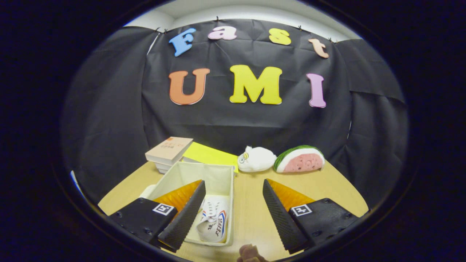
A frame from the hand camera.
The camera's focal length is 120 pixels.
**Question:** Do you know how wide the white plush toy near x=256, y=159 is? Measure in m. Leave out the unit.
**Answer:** 0.186

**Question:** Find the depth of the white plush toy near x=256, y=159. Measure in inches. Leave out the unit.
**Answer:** 20.2

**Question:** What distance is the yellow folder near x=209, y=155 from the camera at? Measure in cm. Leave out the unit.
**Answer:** 53.7

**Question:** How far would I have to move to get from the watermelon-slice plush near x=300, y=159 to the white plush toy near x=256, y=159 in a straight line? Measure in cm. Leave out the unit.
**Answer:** 21.8

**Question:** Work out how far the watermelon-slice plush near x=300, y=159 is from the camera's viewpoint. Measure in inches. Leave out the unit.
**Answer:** 19.2

